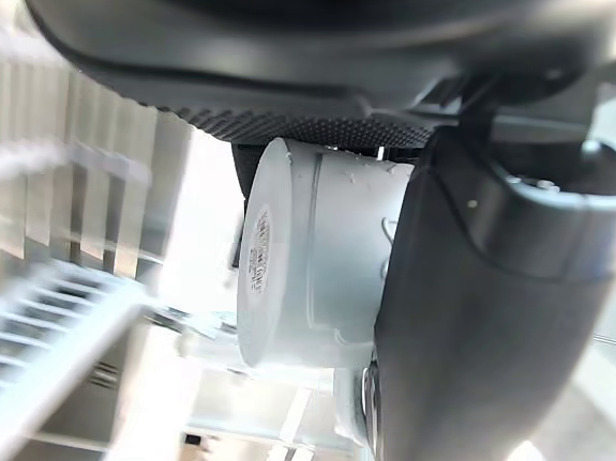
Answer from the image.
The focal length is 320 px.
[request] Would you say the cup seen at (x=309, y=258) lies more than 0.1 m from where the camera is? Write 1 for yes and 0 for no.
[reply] 0
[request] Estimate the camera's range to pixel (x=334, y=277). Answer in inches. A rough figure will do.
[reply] 3 in.
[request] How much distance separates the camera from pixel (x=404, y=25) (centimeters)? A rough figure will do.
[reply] 4 cm.
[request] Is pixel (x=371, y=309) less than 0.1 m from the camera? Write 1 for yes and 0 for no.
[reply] 1
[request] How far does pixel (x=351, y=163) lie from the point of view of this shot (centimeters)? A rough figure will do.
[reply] 8 cm.
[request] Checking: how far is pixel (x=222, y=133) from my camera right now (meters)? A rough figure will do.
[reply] 0.08 m.
